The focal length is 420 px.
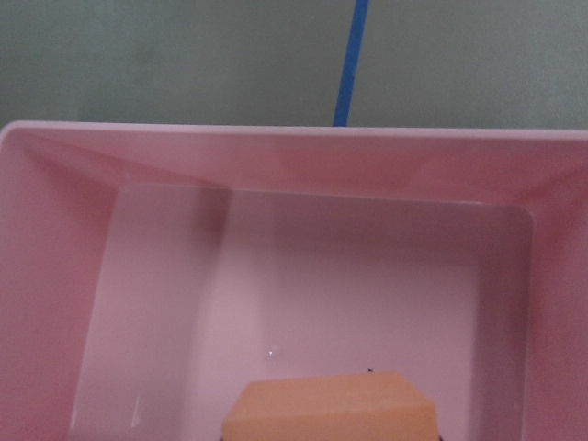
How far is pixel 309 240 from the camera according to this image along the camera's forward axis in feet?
0.962

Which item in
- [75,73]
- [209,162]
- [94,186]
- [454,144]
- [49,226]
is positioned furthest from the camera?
[75,73]

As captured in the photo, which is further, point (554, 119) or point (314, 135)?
point (554, 119)

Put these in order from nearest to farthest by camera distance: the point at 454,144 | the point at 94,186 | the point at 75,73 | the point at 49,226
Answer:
the point at 454,144 → the point at 49,226 → the point at 94,186 → the point at 75,73

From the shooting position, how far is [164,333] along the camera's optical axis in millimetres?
308

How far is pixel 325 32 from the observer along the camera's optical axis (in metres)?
0.320

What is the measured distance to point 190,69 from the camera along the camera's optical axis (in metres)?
0.345

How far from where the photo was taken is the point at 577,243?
0.663ft

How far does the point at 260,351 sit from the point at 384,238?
0.372 feet

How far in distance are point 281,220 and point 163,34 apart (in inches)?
7.70

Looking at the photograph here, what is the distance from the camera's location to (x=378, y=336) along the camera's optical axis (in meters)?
0.270

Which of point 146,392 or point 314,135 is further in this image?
point 146,392

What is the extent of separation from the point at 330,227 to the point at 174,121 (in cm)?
15.5

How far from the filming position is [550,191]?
223 millimetres

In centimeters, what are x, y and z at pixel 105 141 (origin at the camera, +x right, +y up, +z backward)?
(-11.2, 4.6, -25.2)

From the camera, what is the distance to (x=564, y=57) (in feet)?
0.894

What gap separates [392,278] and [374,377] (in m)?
0.157

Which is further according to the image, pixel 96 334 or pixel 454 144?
pixel 96 334

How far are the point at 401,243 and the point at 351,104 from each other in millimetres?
106

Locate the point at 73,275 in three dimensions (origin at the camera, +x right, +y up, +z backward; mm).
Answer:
(-161, -41, -309)

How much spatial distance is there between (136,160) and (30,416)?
18.8 centimetres

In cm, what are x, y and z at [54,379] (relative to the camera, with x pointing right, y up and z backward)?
(-17.0, -11.5, -30.1)

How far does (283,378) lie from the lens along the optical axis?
0.281 metres
